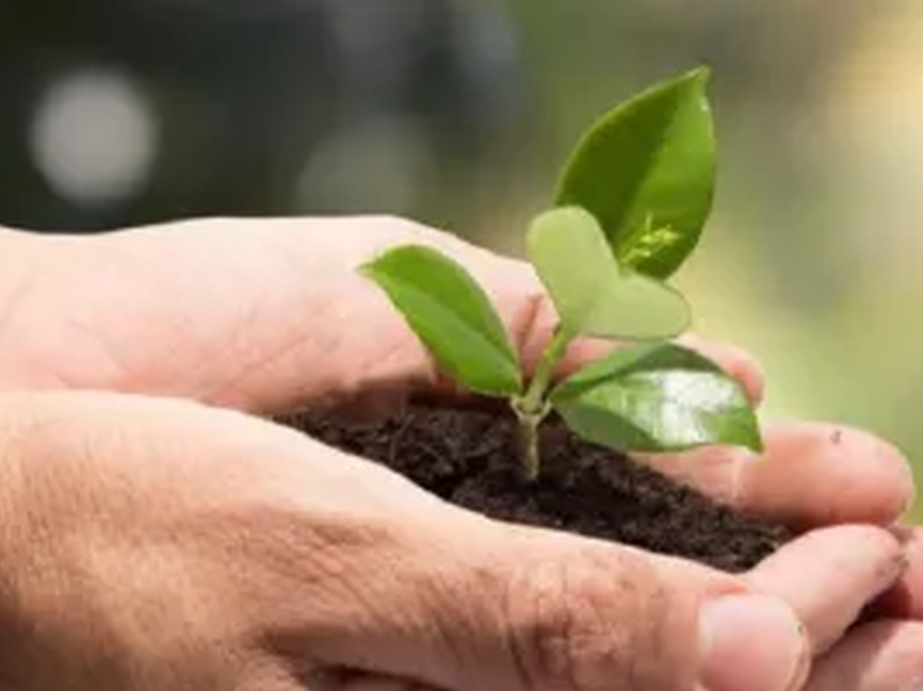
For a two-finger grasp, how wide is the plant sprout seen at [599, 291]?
61 mm

